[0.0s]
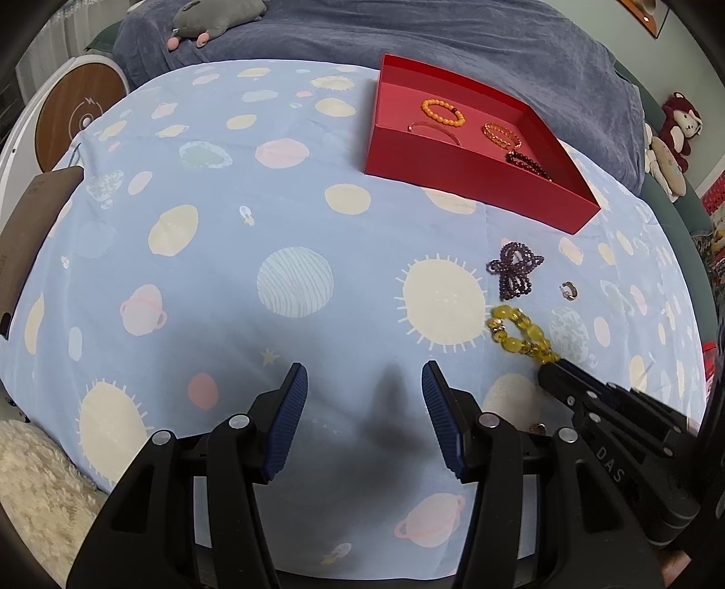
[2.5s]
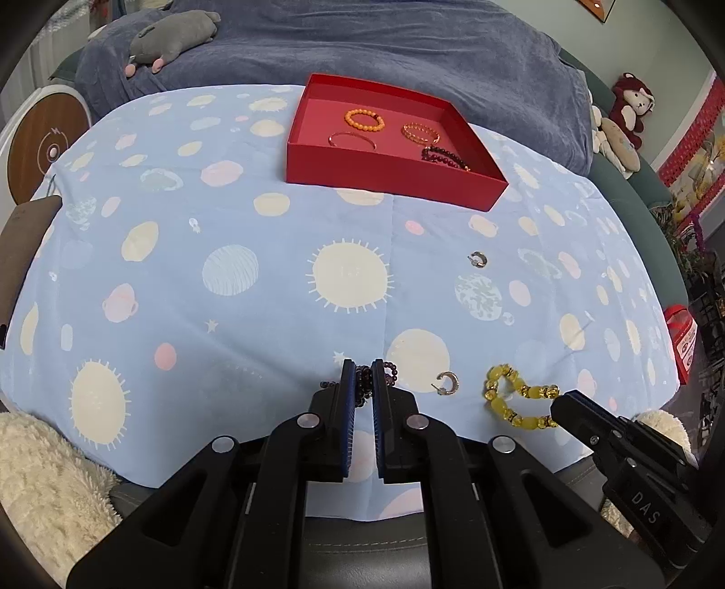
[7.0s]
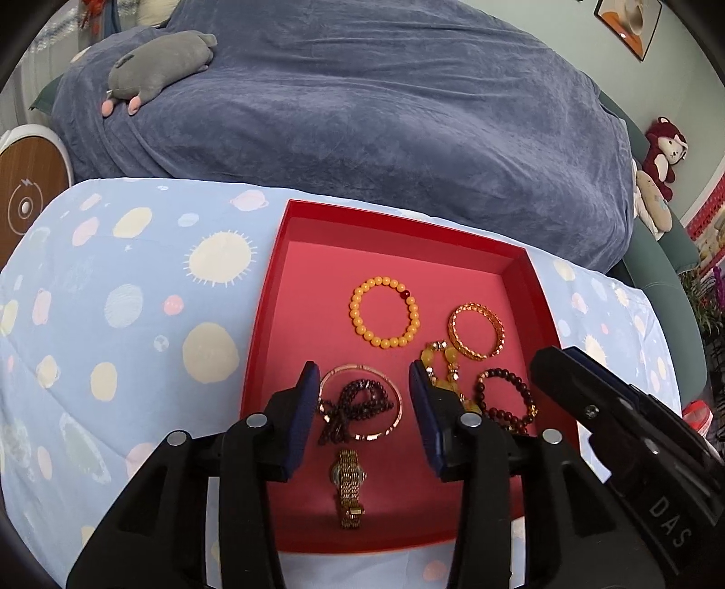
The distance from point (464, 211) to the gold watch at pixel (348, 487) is 75.5 centimetres.
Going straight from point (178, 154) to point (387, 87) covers 67.0 centimetres.
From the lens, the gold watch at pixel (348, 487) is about 14.8 centimetres away.
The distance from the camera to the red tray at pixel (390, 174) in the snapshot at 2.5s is 25.8 centimetres.
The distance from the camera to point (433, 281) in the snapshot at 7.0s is 26.5 centimetres.
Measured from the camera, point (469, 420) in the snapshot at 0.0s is 7.8 centimetres away.
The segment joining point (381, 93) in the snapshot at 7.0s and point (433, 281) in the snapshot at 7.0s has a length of 71.9 centimetres.
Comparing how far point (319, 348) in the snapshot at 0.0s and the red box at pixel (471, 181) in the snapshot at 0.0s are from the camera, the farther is the red box at pixel (471, 181) in the snapshot at 0.0s.
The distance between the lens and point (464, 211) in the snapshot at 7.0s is 73.8 centimetres.
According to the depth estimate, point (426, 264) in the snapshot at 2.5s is 24.4 centimetres from the camera.
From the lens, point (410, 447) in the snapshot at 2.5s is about 7.1 centimetres away.
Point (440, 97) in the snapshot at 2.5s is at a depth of 74.9 centimetres.
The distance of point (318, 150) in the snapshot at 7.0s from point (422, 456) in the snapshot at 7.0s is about 65.6 centimetres.
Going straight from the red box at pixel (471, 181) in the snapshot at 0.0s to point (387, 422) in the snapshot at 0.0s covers 19.4 centimetres.
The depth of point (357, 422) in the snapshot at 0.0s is 13.4 centimetres.
